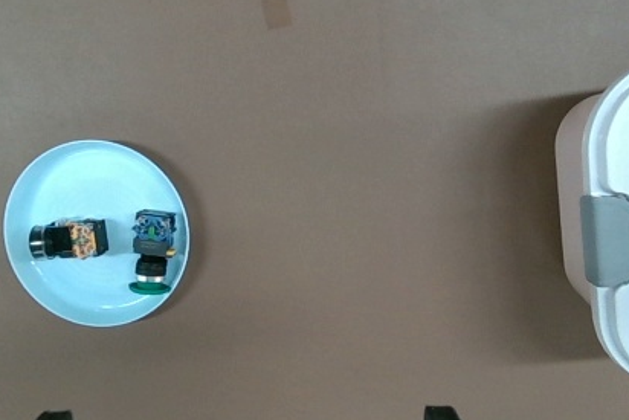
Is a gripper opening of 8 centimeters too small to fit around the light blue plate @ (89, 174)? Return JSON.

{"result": true}

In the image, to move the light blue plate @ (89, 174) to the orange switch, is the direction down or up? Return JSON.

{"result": "down"}

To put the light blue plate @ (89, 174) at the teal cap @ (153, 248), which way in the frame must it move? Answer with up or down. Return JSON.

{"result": "down"}

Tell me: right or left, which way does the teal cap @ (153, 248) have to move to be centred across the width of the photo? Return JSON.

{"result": "right"}

